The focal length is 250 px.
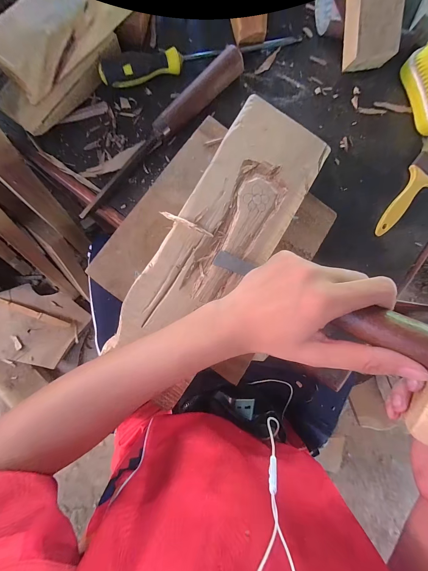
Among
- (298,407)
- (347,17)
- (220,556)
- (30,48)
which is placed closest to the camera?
(220,556)

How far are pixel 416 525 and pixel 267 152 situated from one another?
0.422 metres

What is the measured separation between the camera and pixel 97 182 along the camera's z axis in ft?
1.062

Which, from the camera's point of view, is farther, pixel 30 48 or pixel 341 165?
pixel 341 165

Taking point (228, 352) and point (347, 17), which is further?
point (347, 17)

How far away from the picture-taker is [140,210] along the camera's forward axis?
0.305 m

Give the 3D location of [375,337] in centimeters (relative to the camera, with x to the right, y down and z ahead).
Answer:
(11.3, 3.6, 17.3)

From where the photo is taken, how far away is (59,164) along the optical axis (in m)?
0.316

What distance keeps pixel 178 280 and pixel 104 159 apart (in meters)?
0.195

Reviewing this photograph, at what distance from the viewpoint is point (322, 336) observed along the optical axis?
18.9 centimetres

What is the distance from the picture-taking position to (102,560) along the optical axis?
172mm

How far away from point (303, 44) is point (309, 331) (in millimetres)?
435

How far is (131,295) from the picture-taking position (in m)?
0.277

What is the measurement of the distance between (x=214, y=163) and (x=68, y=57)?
0.680 feet

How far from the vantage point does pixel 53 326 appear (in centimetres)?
89.1

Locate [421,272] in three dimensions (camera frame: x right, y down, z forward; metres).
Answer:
(0.969, -0.059, 1.153)

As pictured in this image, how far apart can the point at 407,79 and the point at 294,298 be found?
433 mm

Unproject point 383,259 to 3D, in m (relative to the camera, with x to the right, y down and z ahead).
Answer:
(0.249, -0.038, 0.362)

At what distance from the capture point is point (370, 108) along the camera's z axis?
0.369 m

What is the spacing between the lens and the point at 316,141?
1.000 ft

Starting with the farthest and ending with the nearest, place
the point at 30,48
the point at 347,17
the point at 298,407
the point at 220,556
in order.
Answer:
the point at 298,407
the point at 347,17
the point at 30,48
the point at 220,556

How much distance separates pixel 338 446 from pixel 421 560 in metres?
0.974

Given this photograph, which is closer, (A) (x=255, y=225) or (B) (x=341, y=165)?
(A) (x=255, y=225)
